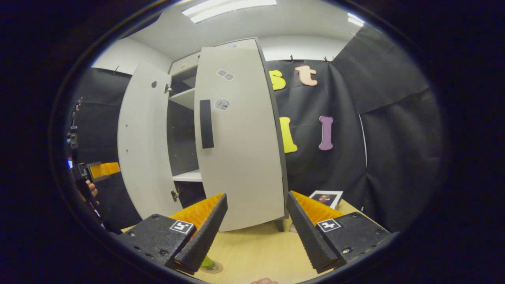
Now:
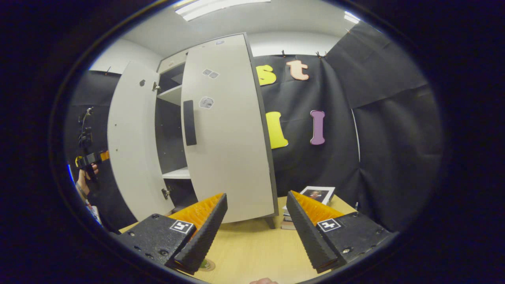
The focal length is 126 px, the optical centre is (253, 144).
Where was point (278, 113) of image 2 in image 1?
[288, 119]
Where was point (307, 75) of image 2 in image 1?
[315, 81]
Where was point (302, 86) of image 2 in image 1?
[310, 92]
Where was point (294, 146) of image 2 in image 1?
[303, 152]
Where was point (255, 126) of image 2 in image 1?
[270, 131]
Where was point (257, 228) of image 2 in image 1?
[266, 231]
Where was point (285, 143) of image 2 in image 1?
[295, 149]
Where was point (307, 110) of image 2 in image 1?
[316, 116]
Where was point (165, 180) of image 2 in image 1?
[175, 183]
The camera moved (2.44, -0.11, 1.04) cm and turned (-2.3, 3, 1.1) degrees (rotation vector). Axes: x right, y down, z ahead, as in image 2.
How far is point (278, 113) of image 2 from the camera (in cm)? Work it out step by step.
Same point in image 1: (288, 119)
Lens distortion: too large to triangulate
Estimated depth ~ 84.9 cm
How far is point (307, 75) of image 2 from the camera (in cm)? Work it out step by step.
Same point in image 1: (315, 81)
Lens distortion: too large to triangulate
Estimated depth ~ 82.4 cm
